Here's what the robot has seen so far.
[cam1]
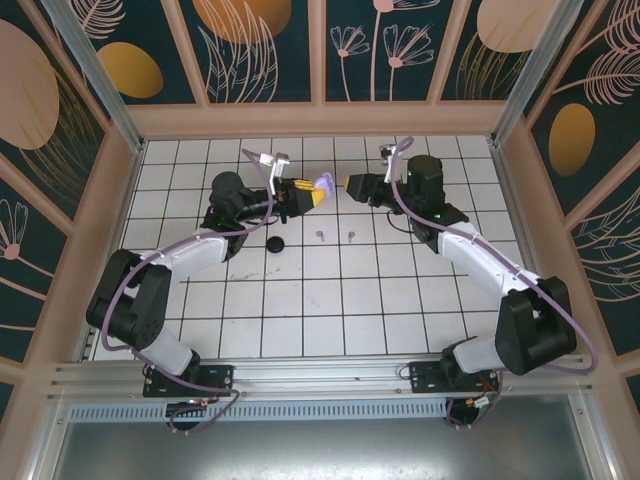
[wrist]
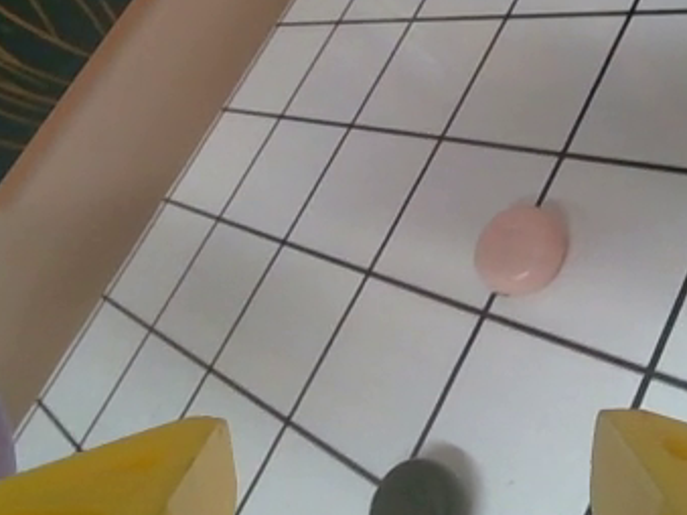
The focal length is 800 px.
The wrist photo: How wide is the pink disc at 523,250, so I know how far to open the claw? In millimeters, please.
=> It's about 50 millimetres across.
